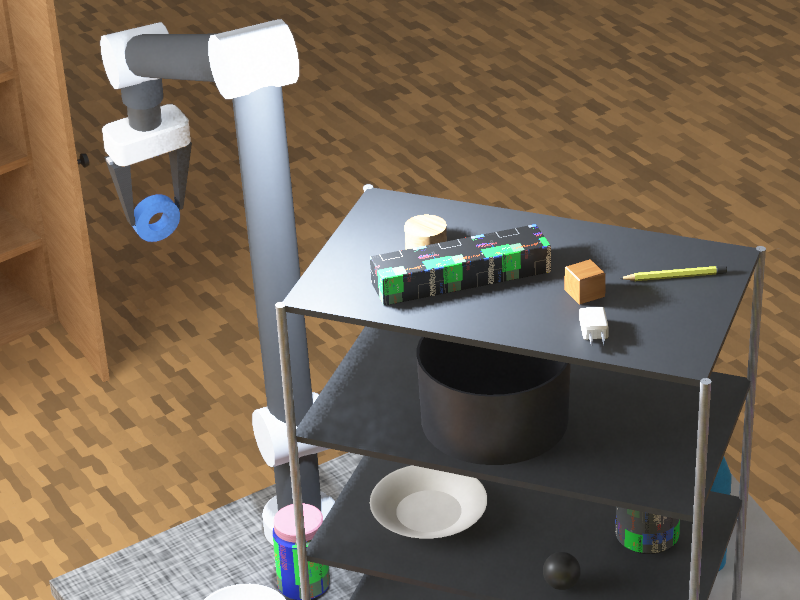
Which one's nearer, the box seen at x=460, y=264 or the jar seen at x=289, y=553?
The box
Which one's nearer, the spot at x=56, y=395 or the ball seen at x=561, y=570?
The ball seen at x=561, y=570
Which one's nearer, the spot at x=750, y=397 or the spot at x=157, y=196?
The spot at x=750, y=397
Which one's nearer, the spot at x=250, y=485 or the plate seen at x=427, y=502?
The plate seen at x=427, y=502
